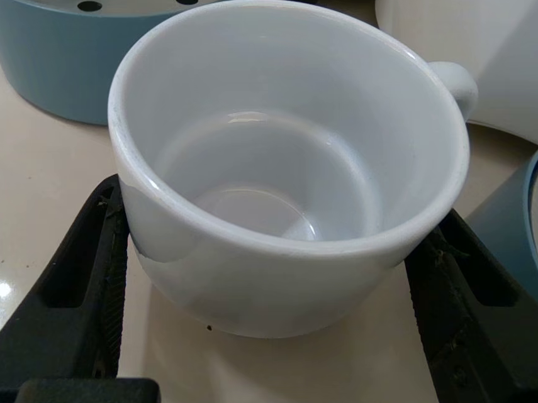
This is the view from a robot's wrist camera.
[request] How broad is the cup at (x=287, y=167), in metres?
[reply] Approx. 0.065 metres.
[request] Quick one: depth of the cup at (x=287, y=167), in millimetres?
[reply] Approx. 135 millimetres.
